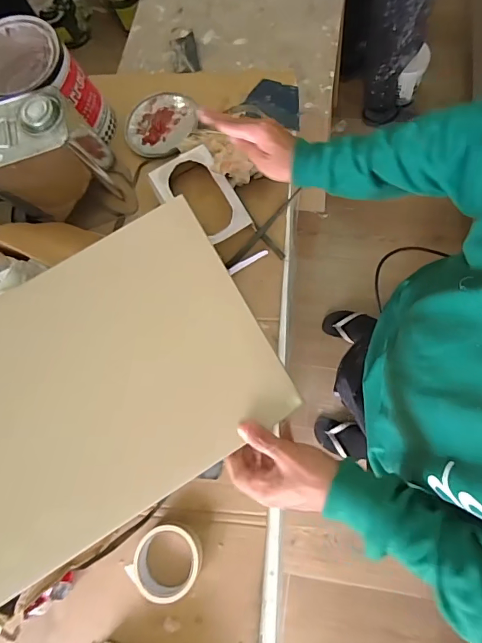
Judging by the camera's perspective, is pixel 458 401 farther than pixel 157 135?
No

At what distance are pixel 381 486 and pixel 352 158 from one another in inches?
14.58

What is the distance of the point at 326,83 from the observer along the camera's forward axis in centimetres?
94.1

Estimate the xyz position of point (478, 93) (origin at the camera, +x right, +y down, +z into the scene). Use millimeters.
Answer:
(1187, -1139, 1758)

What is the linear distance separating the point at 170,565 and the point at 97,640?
0.462ft

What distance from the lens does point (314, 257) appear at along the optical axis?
1530mm

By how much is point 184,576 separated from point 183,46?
3.662ft

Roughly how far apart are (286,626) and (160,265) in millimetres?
1287

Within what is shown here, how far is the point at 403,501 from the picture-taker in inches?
16.08

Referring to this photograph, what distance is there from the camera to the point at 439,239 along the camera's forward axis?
4.634 feet

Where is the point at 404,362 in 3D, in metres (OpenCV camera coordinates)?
(0.190, 0.041, 0.466)

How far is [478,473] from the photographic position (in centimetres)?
31.4

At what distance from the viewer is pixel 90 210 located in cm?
79.9

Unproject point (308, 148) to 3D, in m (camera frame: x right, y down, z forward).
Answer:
(0.093, -0.238, 0.519)

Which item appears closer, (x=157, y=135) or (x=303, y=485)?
(x=303, y=485)

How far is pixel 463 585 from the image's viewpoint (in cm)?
37.3

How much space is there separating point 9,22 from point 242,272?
56.9cm

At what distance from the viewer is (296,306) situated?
5.011 ft

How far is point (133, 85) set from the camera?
0.83m

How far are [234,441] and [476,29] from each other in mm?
2070

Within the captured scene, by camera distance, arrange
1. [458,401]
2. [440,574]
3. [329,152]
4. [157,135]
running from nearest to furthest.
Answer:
[458,401] → [440,574] → [329,152] → [157,135]

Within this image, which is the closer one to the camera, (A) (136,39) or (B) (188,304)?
(B) (188,304)

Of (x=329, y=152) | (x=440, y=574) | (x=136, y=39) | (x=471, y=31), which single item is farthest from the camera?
(x=471, y=31)
